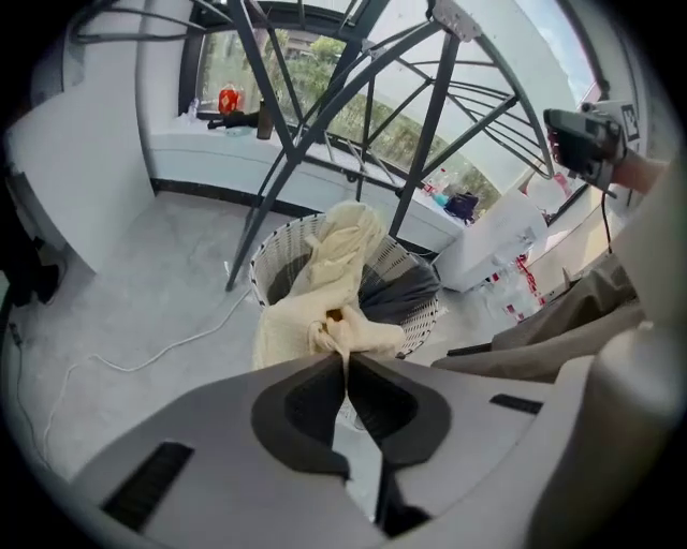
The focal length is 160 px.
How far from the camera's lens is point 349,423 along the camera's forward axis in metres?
0.422

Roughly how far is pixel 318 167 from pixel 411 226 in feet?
2.285

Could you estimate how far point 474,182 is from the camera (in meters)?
1.059

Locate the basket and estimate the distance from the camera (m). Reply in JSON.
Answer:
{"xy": [281, 250], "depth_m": 0.367}

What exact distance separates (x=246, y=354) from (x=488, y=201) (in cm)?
209.1

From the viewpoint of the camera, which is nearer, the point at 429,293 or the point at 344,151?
the point at 429,293

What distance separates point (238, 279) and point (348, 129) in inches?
41.59

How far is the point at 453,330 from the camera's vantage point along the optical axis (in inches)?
40.24

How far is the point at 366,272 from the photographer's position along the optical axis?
0.531 meters

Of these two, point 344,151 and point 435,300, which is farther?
point 344,151

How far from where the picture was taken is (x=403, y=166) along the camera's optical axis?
101.1cm

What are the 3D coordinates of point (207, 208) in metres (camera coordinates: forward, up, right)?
(0.701, 0.364, -0.763)

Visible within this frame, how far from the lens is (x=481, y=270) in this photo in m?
0.997

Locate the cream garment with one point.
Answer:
(335,282)

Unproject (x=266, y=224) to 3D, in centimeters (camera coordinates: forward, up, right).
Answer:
(83.0, 27.6, -44.0)

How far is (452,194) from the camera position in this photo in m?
1.074

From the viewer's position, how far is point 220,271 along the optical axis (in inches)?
22.36

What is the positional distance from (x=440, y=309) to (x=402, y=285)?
2.815 ft

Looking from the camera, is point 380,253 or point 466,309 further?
point 466,309
